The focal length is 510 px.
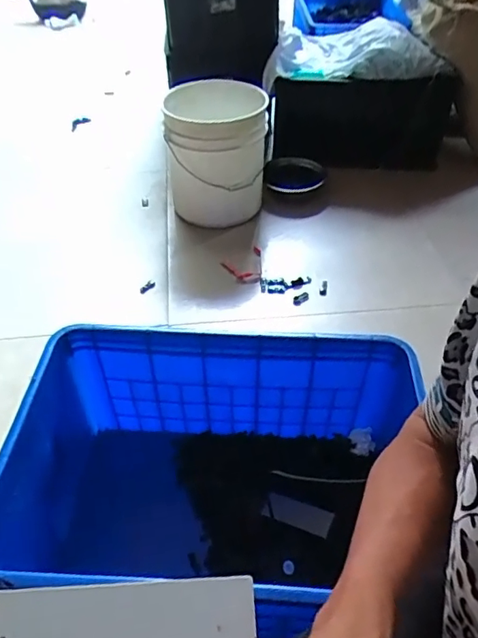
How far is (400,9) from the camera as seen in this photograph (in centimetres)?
202.1

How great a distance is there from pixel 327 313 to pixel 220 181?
0.505 meters

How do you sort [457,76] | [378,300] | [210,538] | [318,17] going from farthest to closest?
1. [318,17]
2. [457,76]
3. [378,300]
4. [210,538]

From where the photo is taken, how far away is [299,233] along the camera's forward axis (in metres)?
1.573

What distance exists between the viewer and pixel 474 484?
0.253 meters

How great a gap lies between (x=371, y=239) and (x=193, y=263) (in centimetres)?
54.0

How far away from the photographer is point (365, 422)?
0.968 meters

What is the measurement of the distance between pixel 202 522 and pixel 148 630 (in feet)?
2.088

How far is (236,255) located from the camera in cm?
156.7

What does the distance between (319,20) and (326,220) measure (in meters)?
0.926

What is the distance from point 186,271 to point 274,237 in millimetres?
301

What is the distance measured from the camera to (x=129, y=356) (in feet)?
2.983

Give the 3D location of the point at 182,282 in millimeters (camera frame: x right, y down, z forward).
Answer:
(-161, -103, 1435)

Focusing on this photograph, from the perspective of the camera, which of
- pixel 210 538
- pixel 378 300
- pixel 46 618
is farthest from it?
pixel 378 300

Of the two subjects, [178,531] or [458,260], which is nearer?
[178,531]

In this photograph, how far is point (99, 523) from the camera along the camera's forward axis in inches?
35.33

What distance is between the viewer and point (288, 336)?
86.4cm

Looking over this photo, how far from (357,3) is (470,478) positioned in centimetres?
225.5

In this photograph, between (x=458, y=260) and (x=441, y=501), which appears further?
(x=458, y=260)

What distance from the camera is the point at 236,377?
0.917m

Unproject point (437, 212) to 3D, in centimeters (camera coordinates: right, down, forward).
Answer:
(63.8, -34.2, 163.1)

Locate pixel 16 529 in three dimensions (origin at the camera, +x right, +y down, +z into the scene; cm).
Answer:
(-36.8, 34.9, 84.1)

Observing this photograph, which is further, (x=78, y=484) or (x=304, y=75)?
(x=304, y=75)
